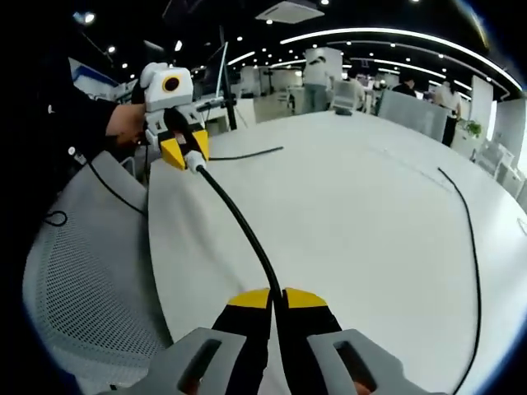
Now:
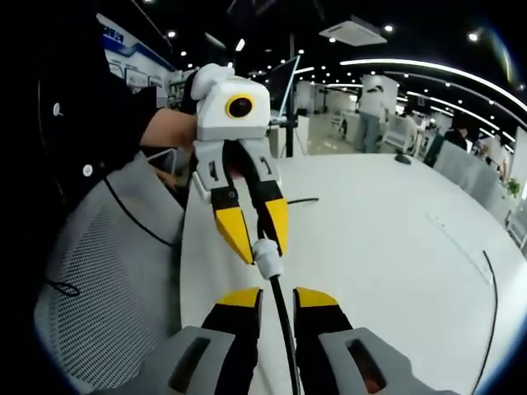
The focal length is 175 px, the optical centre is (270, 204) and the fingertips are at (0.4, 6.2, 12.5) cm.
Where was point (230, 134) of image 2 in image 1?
[168, 103]
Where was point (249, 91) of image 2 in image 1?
[175, 74]
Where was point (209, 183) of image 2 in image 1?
[156, 132]
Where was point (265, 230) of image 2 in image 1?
[192, 148]
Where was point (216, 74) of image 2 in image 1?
[155, 68]
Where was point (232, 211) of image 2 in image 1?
[171, 140]
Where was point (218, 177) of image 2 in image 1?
[162, 127]
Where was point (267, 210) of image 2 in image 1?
[193, 137]
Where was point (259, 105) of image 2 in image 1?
[184, 80]
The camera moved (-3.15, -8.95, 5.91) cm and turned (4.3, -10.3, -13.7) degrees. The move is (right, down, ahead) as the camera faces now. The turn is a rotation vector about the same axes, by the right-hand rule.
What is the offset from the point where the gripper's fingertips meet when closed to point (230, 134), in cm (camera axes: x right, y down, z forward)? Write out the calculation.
In image 1: (168, 103)
Lens distortion: too large to triangulate
Depth by eye: about 16.7 cm
Right of the camera: about -4.0 cm
Down from the camera: about -7.2 cm
Offset = (right, down, depth) - fingertips = (-4.0, -7.2, 16.7) - (0.4, 6.2, 12.5) = (-4.4, -13.4, 4.2) cm
Between the fingers? no
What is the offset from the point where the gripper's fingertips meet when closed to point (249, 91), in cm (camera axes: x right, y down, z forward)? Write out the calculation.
In image 1: (175, 74)
Lens distortion: too large to triangulate
Depth by eye: about 13.4 cm
Right of the camera: about -1.9 cm
Down from the camera: about -10.2 cm
Offset = (right, down, depth) - fingertips = (-1.9, -10.2, 13.4) - (0.4, 6.2, 12.5) = (-2.3, -16.4, 0.9) cm
Between the fingers? no
